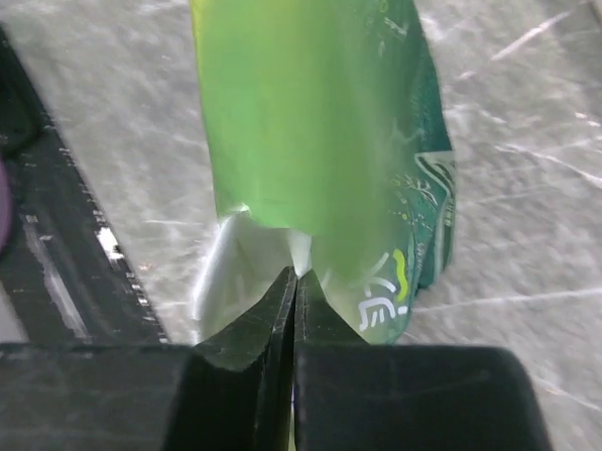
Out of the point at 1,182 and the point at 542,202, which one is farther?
the point at 1,182

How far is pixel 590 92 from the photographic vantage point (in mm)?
275

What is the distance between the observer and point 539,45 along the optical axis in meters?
0.28

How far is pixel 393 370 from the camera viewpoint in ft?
0.11

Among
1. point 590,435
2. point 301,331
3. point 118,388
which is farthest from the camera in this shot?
point 590,435

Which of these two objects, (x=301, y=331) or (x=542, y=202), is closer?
(x=301, y=331)

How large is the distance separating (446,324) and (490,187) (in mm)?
107

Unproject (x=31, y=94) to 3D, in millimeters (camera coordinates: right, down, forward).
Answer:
(-241, -117, 359)

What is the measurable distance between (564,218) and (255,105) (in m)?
0.26

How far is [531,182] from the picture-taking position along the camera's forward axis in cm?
28.2

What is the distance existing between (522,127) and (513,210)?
0.06m

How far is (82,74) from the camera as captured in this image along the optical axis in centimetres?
35.3

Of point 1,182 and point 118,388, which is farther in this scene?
point 1,182

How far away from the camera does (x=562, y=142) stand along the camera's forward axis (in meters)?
0.28

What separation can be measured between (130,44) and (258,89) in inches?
11.15

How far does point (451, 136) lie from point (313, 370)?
0.965ft

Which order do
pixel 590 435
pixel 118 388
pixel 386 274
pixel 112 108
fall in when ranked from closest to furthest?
pixel 118 388, pixel 386 274, pixel 590 435, pixel 112 108

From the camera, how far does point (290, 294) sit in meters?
0.11

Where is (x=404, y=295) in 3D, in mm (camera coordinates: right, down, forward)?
(49, 33, 185)

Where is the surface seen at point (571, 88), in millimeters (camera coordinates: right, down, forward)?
(195, -99, 278)

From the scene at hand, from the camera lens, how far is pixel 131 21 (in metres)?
0.34

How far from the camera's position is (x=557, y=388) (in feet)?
0.91

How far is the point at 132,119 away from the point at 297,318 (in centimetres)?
30.8
